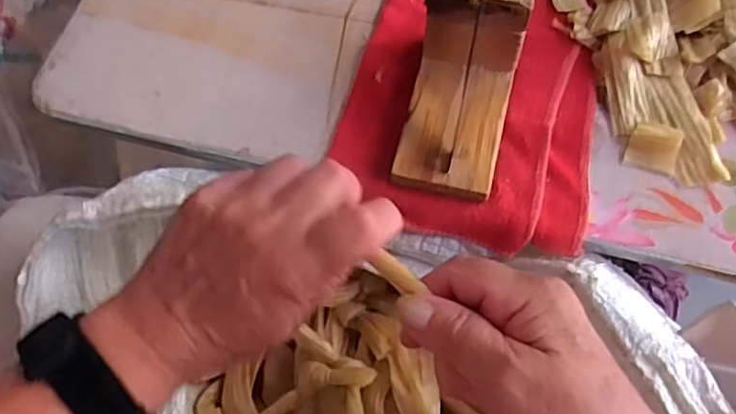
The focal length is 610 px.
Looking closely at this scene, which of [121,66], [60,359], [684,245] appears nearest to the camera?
[60,359]

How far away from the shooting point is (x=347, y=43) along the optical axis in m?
0.429

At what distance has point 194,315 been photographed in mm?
284

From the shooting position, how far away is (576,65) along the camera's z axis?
0.405 metres

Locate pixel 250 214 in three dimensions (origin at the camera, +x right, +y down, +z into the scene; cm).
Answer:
(-5.3, 0.4, 28.6)

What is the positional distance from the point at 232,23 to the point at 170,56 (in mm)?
48

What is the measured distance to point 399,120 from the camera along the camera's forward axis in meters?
0.391

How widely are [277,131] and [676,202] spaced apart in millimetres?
257

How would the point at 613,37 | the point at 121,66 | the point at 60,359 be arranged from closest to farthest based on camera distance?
the point at 60,359 < the point at 613,37 < the point at 121,66

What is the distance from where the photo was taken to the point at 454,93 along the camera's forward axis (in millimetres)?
385

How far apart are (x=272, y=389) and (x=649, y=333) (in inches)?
10.18

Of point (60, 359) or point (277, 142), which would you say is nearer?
point (60, 359)

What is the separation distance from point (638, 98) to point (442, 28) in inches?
5.43

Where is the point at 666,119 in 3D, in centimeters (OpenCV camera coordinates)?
(19.3, -5.7, 38.3)

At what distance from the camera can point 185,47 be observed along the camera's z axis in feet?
1.428

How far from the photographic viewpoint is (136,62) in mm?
435

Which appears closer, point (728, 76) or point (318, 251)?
point (318, 251)

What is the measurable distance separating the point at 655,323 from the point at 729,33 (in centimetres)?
19.6

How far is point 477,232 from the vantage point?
0.374 m

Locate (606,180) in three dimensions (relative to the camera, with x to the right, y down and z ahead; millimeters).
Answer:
(151, -17, 378)

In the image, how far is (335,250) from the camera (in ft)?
0.892

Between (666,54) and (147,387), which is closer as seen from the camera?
(147,387)
